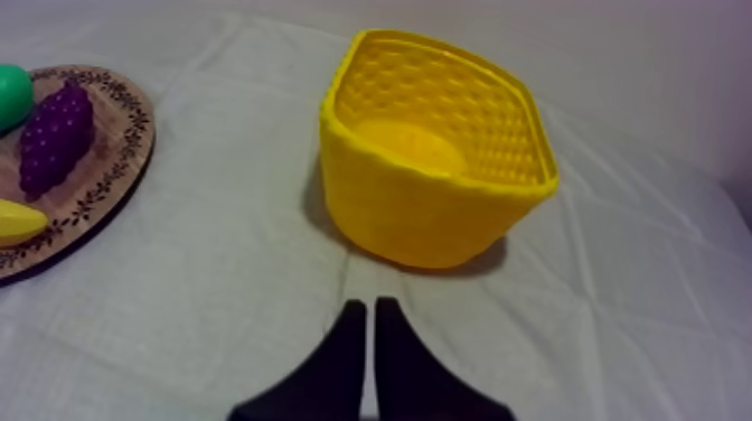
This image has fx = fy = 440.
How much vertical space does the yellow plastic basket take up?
107 mm
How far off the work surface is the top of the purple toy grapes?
48 mm
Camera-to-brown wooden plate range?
306 mm
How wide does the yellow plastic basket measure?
156 mm
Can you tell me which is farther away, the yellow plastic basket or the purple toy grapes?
The yellow plastic basket
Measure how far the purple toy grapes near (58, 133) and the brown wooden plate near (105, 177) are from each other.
58 mm
